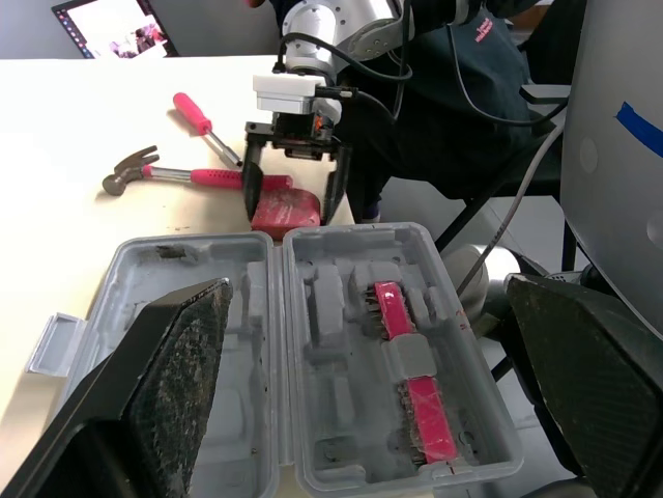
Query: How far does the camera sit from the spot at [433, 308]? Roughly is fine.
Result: 11 inches
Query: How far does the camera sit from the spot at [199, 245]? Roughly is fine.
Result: 12 inches
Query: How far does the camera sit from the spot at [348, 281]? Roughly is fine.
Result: 12 inches
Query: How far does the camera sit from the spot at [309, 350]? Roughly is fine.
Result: 10 inches
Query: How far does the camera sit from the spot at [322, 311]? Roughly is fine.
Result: 11 inches
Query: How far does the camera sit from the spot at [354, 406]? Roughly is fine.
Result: 9 inches
